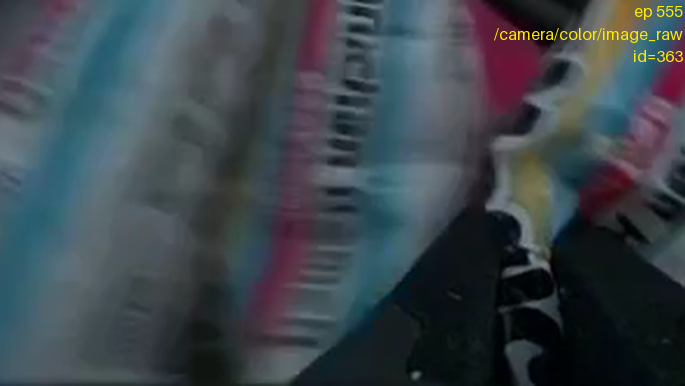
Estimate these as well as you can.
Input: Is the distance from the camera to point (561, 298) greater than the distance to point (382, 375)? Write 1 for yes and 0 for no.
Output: 1
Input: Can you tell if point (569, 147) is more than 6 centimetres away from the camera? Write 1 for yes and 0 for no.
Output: 1
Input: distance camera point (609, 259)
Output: The camera is separated from point (609, 259) by 8.2 centimetres.
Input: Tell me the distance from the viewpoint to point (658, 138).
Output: The z-distance from the camera to point (658, 138) is 9.1 centimetres.
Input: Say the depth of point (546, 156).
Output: Point (546, 156) is at a depth of 9.3 centimetres.
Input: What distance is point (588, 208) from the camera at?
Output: Point (588, 208) appears at a camera distance of 9.3 centimetres.
